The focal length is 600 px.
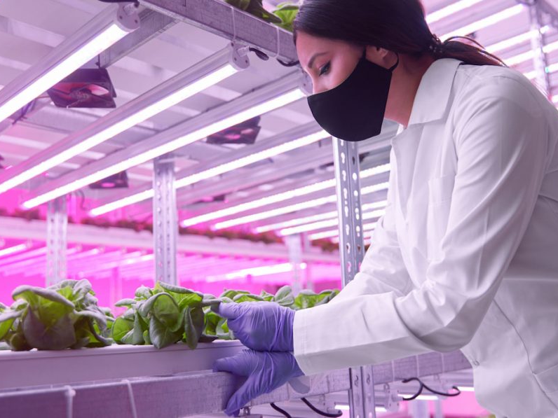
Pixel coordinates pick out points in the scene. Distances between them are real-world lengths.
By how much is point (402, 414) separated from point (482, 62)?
8.42 m

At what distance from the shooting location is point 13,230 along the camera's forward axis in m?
5.61

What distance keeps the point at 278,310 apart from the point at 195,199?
428cm

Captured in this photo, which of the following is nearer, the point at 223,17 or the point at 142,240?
the point at 223,17

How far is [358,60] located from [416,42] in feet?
0.52

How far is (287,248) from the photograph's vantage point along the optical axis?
8170mm

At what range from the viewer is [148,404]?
136cm

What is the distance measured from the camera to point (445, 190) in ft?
4.82

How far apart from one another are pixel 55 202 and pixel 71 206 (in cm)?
123

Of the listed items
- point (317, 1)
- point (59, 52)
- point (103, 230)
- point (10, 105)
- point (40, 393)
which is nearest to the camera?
point (40, 393)

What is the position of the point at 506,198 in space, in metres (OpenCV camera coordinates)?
(0.47, -0.02, 1.27)

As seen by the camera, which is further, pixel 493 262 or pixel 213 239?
pixel 213 239

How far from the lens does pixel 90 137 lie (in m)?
3.05

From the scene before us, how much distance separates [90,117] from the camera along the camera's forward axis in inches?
154

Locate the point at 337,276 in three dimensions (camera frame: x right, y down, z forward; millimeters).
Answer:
(1047, 1208, 10850)

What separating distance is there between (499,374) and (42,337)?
1061mm

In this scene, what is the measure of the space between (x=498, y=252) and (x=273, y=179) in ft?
12.7

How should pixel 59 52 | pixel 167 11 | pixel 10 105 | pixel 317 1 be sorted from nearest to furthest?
pixel 317 1
pixel 167 11
pixel 59 52
pixel 10 105

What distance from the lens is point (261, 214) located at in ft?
20.3

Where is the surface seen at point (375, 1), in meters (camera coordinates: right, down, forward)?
(0.24, -0.51, 1.49)

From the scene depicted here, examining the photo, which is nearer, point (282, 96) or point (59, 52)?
point (59, 52)

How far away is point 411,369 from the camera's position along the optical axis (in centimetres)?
241

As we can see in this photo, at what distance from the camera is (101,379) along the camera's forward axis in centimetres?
139
